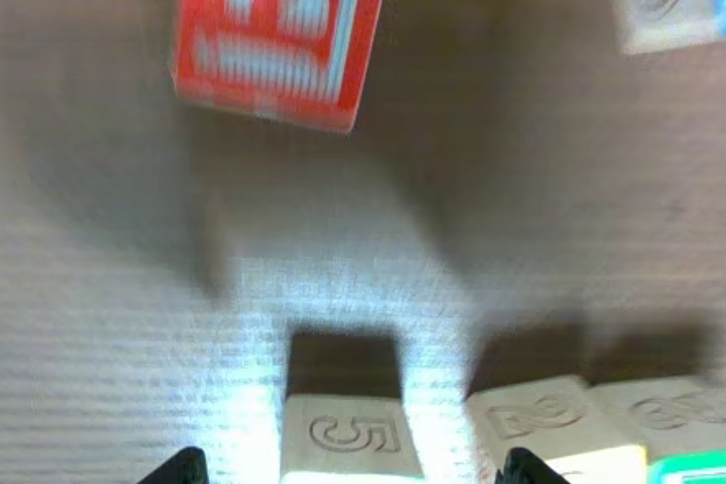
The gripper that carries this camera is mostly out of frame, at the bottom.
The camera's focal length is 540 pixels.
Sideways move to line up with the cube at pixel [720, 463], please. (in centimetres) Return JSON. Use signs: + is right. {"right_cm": 7.8}
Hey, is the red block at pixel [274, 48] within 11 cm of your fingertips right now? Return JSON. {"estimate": true}
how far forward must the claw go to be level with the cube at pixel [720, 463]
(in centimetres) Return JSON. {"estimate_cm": 1.3}
